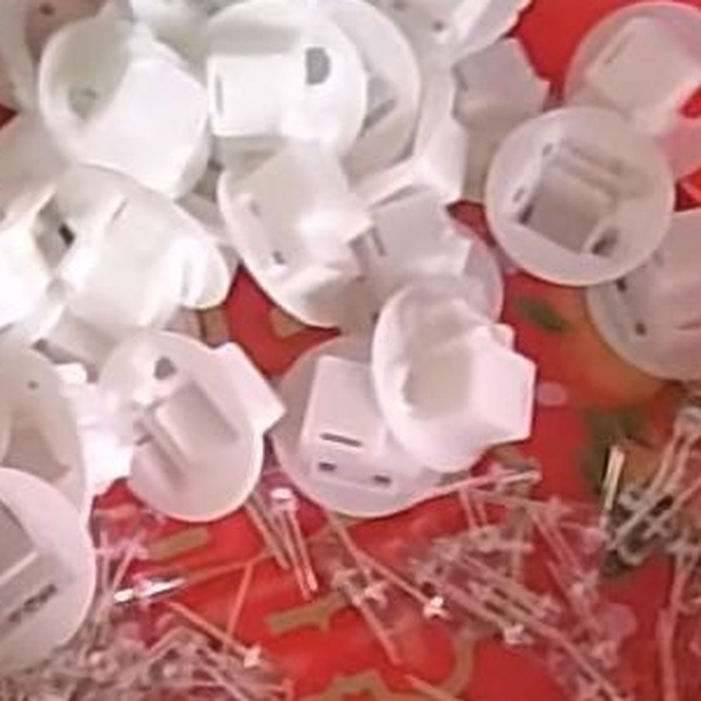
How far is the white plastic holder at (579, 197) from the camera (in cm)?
25.3
